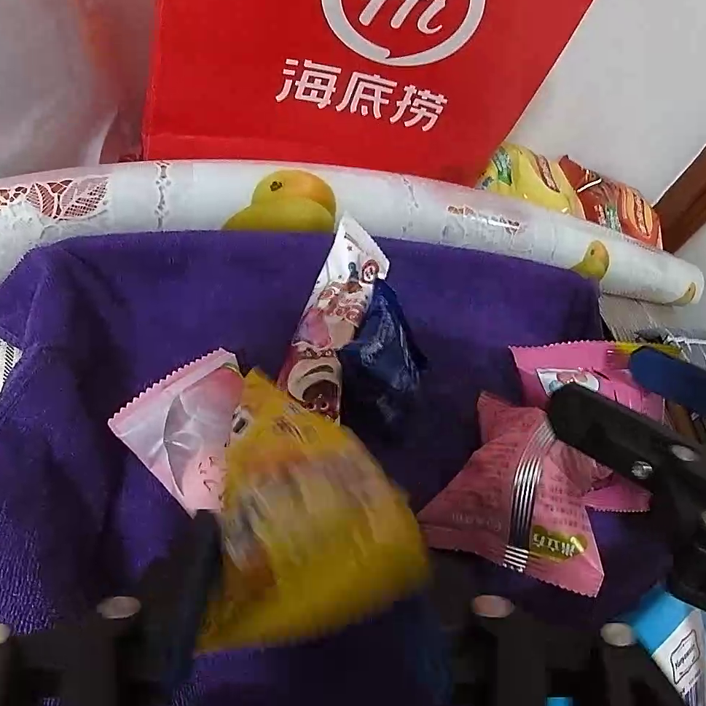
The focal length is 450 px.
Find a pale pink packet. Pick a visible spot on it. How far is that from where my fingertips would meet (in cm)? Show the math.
Where the fingertips would meet: pixel (302, 524), depth ≈ 13.1 cm
Pale pink packet: pixel (338, 304), depth ≈ 18.8 cm
Forward = object depth - fingertip depth = 18.8 - 13.1 = 5.7 cm
Right of the fingertips ≈ 1.5 cm
Down from the fingertips ≈ -7.9 cm
Straight-line distance = √(forward² + right² + down²) = √(5.7² + 1.5² + (-7.9)²) = 9.9 cm
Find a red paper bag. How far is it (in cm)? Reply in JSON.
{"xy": [334, 34], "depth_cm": 16.0}
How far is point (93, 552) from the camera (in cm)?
13.0
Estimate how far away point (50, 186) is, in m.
0.149
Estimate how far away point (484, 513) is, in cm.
15.5
